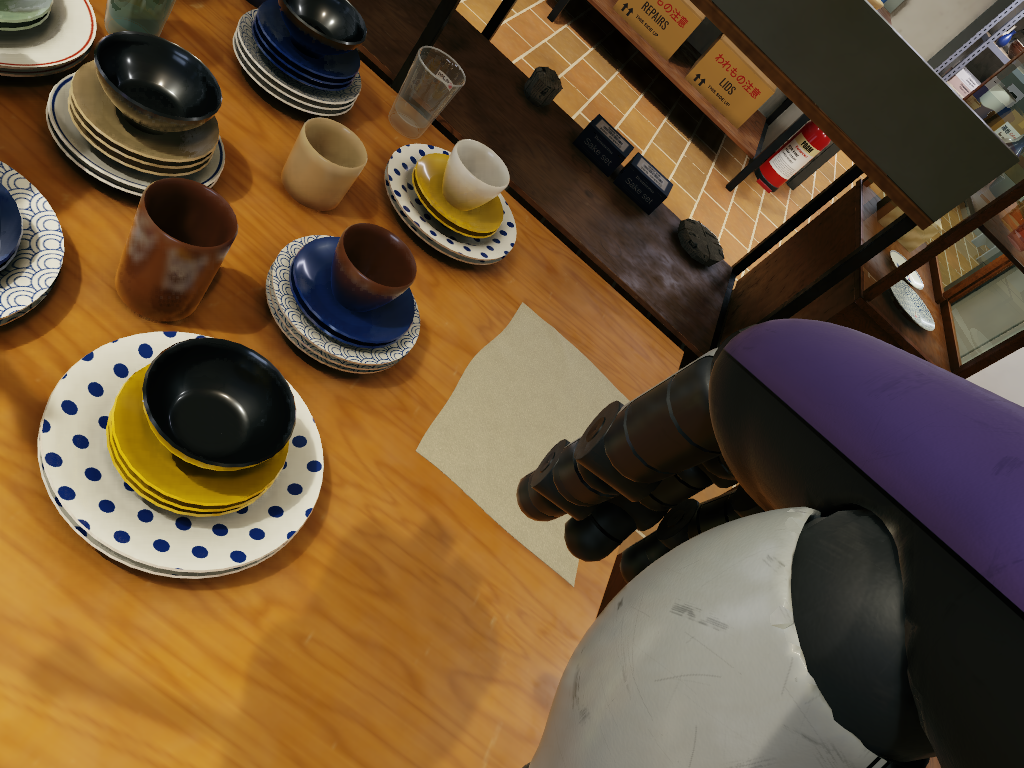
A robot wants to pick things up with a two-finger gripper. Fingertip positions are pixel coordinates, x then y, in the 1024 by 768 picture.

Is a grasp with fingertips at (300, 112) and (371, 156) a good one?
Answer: No

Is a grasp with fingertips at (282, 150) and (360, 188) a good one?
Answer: Yes

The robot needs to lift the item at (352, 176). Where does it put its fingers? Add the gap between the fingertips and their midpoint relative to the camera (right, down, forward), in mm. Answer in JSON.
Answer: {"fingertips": [[284, 139], [361, 187]], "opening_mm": 90, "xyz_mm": [-199, -233, 809]}

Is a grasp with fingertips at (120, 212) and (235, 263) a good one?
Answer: Yes

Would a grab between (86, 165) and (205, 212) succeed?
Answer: No

